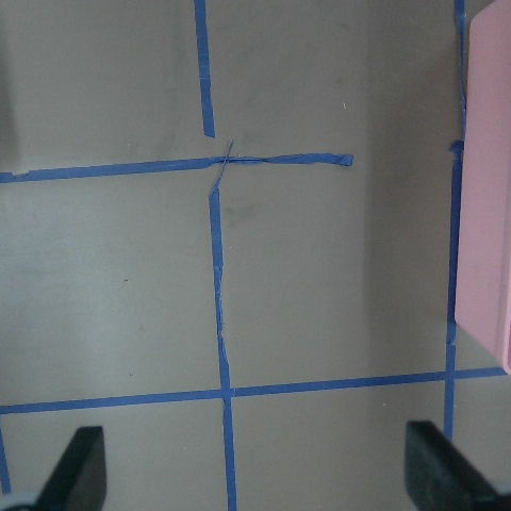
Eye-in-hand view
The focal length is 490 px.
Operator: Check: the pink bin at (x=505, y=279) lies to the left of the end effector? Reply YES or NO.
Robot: NO
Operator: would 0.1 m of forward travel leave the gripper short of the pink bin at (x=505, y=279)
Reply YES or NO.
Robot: YES
